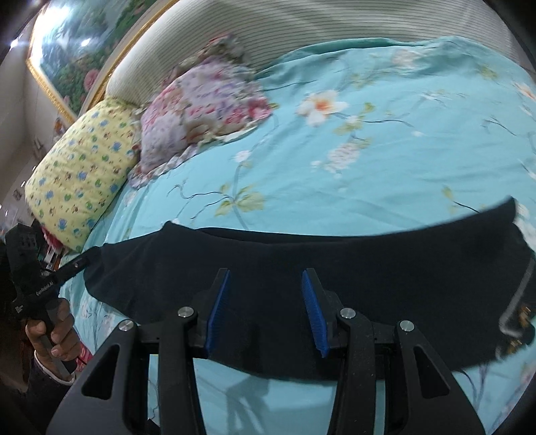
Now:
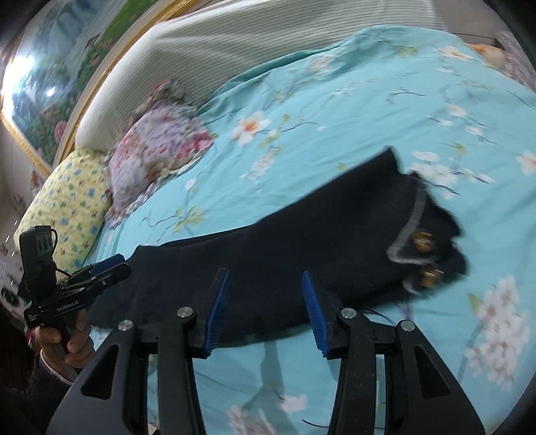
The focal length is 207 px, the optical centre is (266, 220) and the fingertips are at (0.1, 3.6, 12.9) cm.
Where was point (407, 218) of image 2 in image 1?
[516, 287]
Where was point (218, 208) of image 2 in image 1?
[284, 198]
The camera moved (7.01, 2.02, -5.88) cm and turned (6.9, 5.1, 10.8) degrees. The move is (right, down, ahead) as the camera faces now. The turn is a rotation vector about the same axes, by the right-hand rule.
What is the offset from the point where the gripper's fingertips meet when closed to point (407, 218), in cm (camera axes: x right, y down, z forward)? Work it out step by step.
Match in image 1: (516, 287)
Lens distortion: too large to triangulate
Depth ≈ 11.7 cm
Right of the camera ≈ 9.6 cm
Down from the camera ≈ -0.1 cm
From the fingertips = (right, down, depth) − fingertips = (9.6, -0.1, 11.7) − (0.1, 3.6, 12.9) = (9.5, -3.7, -1.2) cm
Between the fingers? no
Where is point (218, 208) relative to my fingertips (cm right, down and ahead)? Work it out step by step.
Match in image 1: (284, 198)
Lens distortion: small
Corrected for the turn = (284, 198) rotated by (-6.9, -5.1, -10.8) degrees = (263, 222)
Shift in x = 263 − 218 = 45 px
Pixels from centre = 263 − 266 = -3 px
Depth = (focal length × move right − pixels from centre × move ahead) ÷ shift = (207 × 7.01 − (-3) × (-5.88)) ÷ 45 = (1451.07 − 17.64) ÷ 45 = 1433.43 ÷ 45 = 31.9 cm
Right of the camera = (x − centre x) × depth ÷ focal length = (218 − 266) × 31.9 ÷ 207 = -7.4 cm
Down from the camera = (y − centre y) × depth ÷ focal length = (208 − 220) × 31.9 ÷ 207 = -1.8 cm
From the fingertips = (right, down, depth) − fingertips = (-7.4, -1.8, 31.9) − (0.1, 3.6, 12.9) = (-7.5, -5.4, 19.0) cm
Between the fingers? no
